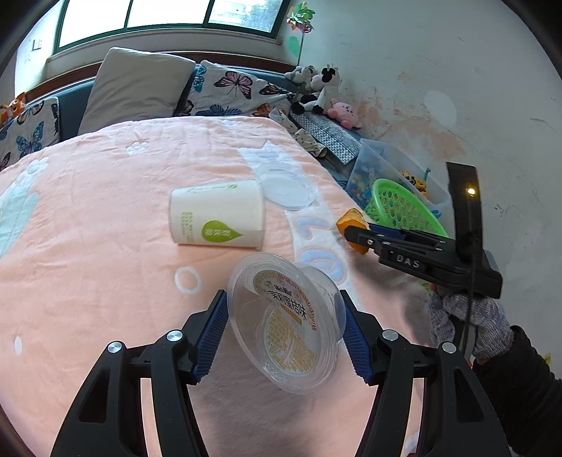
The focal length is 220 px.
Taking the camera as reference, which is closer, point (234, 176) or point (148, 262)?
point (148, 262)

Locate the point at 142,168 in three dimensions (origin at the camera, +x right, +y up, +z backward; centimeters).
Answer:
(-20.1, 10.3, -25.8)

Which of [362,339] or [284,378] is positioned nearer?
[362,339]

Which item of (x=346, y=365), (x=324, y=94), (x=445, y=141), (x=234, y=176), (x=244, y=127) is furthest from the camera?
(x=324, y=94)

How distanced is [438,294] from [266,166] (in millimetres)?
306

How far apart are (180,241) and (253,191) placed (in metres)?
0.079

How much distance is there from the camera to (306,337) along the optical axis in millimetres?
111

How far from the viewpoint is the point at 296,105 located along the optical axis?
1126 millimetres

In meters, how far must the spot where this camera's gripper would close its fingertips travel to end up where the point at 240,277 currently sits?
0.027

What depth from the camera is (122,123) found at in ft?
1.077

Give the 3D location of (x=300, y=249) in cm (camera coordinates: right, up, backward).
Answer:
(2.3, -1.2, -24.6)

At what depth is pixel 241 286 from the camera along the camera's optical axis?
0.131 metres

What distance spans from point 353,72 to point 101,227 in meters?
1.435

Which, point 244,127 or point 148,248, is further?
point 244,127

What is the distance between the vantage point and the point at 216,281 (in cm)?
19.0

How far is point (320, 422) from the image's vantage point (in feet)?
0.416

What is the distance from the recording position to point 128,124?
0.329 metres

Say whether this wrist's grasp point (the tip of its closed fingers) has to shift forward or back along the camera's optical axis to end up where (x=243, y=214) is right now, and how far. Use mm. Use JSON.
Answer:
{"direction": "forward", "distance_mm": 52}

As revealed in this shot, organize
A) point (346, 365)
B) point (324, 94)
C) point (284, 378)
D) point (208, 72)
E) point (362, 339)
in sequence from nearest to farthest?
point (362, 339)
point (284, 378)
point (346, 365)
point (208, 72)
point (324, 94)

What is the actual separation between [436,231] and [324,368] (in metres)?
0.489

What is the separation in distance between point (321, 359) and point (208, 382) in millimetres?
93

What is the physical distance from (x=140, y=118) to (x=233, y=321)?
3.352ft

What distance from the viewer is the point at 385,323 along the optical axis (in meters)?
0.209

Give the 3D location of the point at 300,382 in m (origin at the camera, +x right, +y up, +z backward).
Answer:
(0.011, -0.081, -0.102)

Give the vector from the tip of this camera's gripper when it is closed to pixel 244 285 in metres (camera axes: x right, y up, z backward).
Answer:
(-0.022, 0.006, -0.001)

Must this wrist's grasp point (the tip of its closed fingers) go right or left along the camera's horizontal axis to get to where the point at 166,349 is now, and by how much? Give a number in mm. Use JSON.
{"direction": "left", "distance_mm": 40}

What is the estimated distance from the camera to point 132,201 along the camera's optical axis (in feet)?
0.709
